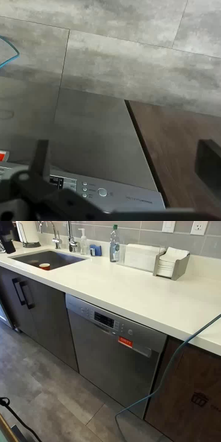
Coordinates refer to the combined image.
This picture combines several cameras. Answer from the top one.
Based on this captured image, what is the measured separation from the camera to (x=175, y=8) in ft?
3.881

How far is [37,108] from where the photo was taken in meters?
0.933

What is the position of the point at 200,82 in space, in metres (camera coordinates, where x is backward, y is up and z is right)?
(-1.324, 0.125, 0.404)

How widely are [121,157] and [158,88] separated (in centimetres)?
62.6

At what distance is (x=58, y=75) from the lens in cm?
126.3

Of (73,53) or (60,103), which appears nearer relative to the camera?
(60,103)

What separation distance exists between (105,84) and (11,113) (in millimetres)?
549

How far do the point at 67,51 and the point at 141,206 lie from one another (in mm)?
824

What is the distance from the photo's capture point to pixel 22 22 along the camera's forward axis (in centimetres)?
115.0

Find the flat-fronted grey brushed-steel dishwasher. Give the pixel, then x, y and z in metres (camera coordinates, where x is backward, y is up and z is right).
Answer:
(92,134), at (-0.851, -0.077, -0.056)

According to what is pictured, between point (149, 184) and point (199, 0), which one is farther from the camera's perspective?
point (199, 0)

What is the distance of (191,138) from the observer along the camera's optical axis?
1.008 metres

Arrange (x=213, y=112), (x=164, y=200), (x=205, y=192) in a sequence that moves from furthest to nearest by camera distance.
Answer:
(x=213, y=112), (x=205, y=192), (x=164, y=200)

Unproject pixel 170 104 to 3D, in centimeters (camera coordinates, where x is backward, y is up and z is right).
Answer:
(-135.5, 2.8, 28.0)

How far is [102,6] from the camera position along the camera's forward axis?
115.2cm

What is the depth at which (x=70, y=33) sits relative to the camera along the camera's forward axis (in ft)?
3.895

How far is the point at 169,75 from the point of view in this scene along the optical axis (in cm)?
129.8

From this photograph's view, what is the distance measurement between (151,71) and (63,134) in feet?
2.060
